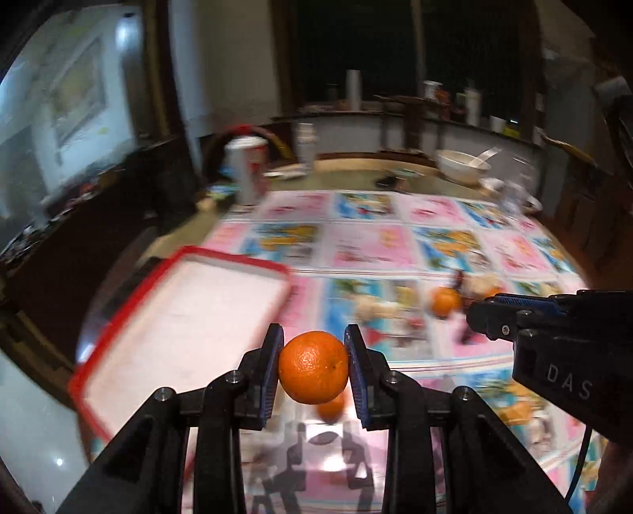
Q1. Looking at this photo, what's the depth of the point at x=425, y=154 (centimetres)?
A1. About 129.2 cm.

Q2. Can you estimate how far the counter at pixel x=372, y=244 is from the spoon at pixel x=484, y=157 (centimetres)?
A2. I'd say 68.5 cm.

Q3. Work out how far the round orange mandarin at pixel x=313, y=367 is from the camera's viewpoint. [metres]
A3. Roughly 0.088 m from the viewpoint.

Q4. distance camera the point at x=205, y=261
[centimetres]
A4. Around 36.0 cm.

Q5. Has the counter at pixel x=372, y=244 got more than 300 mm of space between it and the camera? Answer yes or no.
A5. yes

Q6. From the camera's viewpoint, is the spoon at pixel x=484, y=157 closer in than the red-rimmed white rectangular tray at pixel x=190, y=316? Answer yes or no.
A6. no

